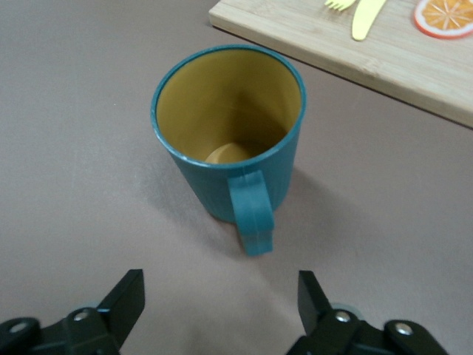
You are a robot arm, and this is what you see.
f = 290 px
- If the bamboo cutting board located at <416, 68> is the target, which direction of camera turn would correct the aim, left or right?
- Right.
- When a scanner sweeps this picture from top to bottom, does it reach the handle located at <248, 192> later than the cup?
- Yes.
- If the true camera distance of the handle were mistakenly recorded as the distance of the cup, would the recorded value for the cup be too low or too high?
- Too low.
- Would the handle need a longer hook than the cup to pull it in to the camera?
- No.
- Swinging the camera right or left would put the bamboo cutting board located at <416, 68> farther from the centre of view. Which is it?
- Left.
